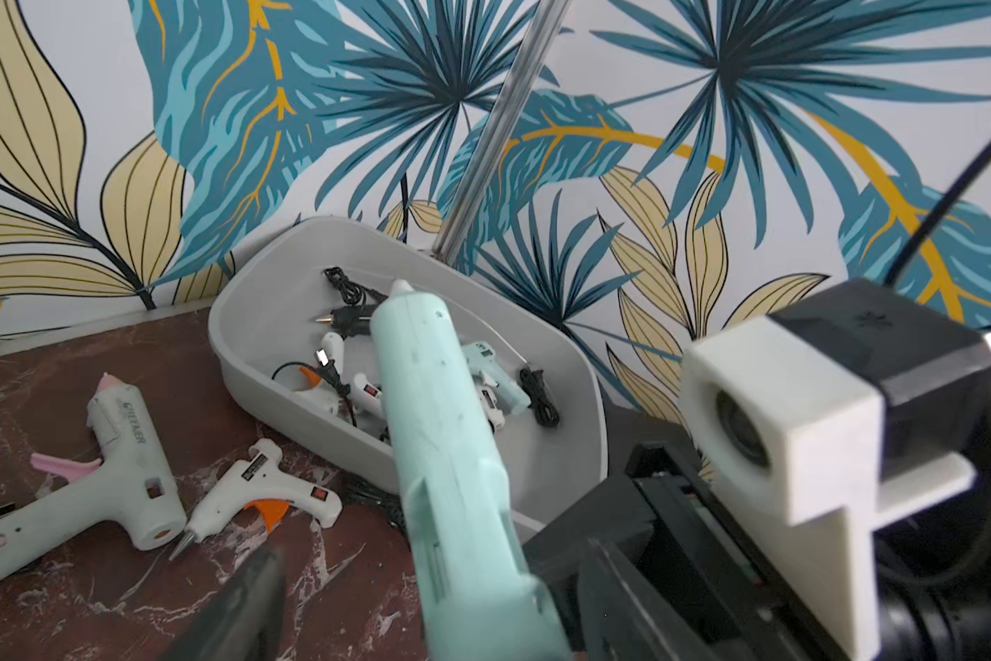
Suppose the white glue gun at column 121, row 489 is moved to where the pale green glue gun at column 499, row 653 now sits. Which way does it go in the image, right or left?
Right

If the white glue gun at column 121, row 489 were perfectly sharp in this shot, would any blur on the pale green glue gun at column 499, row 653 come from it being in front of the focus or behind the focus?
In front of the focus

Would someone who claims the white glue gun at column 121, row 489 lies right of the image centre be mistaken?
Yes

